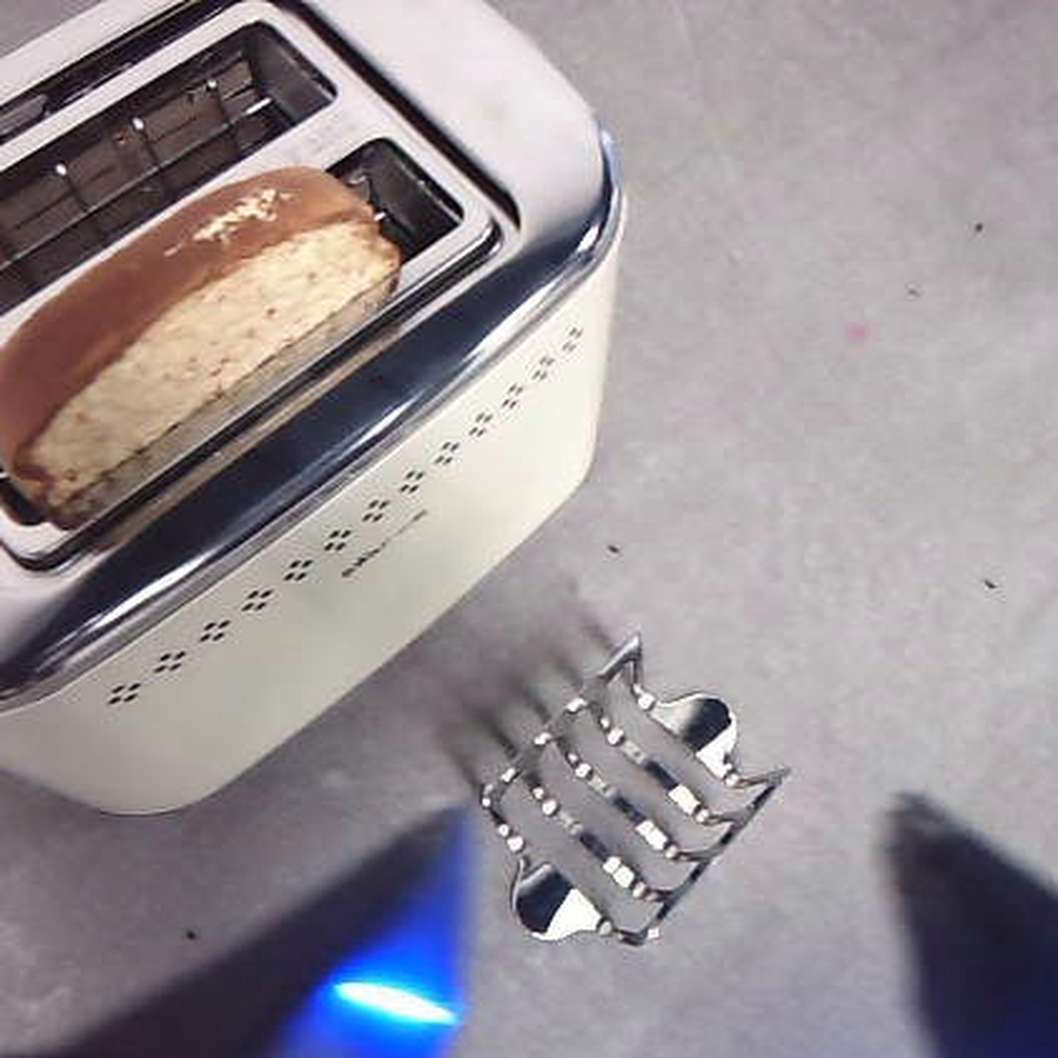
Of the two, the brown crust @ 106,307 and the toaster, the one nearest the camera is the brown crust.
